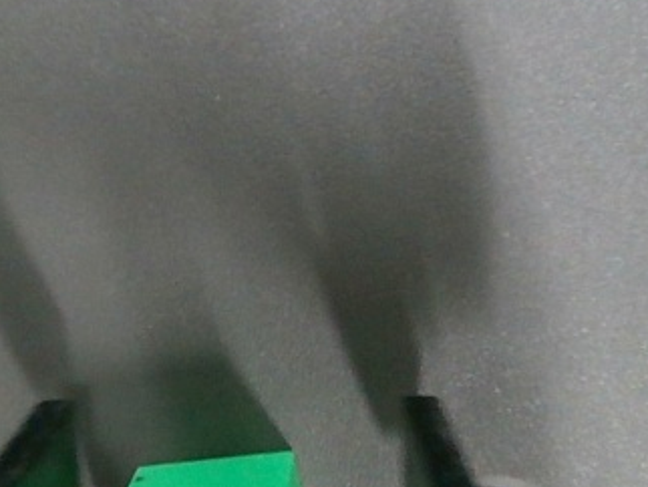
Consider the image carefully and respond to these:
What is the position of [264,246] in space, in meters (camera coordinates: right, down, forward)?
(-0.012, 0.000, 0.151)

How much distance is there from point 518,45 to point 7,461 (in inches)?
4.47

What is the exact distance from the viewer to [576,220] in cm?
14.6

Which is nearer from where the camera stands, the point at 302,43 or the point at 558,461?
the point at 302,43

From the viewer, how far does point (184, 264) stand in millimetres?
153

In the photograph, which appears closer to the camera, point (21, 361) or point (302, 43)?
point (302, 43)

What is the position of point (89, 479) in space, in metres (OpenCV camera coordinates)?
(-0.050, 0.050, 0.169)

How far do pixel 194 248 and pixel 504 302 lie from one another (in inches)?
2.38

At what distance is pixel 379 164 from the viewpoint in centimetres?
14.5

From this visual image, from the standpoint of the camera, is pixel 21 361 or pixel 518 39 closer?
pixel 518 39

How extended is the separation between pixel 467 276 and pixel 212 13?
69mm

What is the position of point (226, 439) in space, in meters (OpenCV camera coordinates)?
(-0.020, 0.040, 0.164)

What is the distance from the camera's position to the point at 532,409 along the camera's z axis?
158 millimetres

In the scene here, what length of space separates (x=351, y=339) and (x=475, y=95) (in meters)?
0.05

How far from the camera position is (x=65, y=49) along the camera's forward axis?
0.14m

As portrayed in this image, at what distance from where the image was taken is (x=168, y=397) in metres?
0.16

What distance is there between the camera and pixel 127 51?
141mm

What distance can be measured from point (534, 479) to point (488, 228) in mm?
54

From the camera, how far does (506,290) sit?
151 millimetres

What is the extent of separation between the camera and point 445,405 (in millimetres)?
159

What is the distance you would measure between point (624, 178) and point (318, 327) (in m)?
0.06
